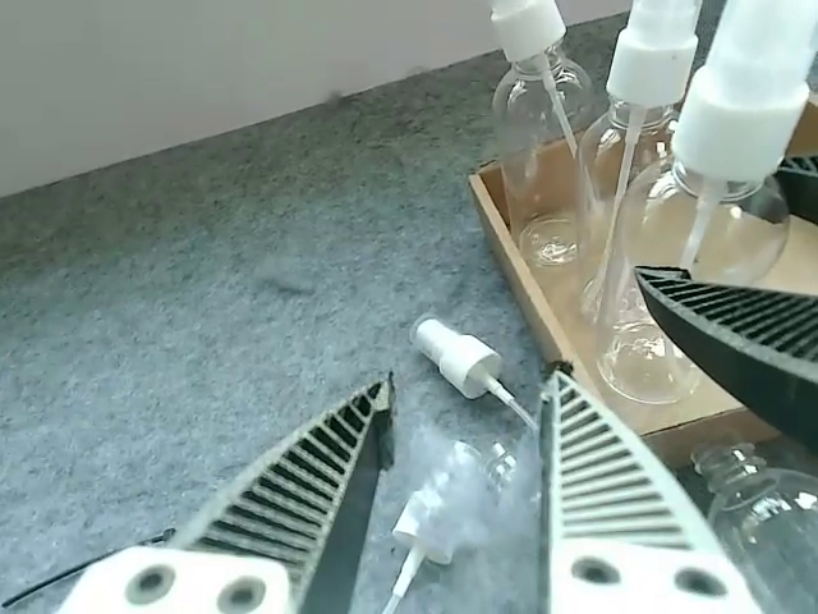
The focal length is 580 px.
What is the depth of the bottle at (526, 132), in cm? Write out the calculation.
Physical size ≈ 3.1 cm
Opposite edges: (496, 133), (574, 132)
Size in pixels = √((574 - 496)² + (133 - 132)²) = 78 px
Distance from the camera = focal length × physical size / size in pixels = 580 × 3.1 / 78 = 23.1 cm
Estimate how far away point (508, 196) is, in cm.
27.4
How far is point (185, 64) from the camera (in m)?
0.41
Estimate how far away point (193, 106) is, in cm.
43.4
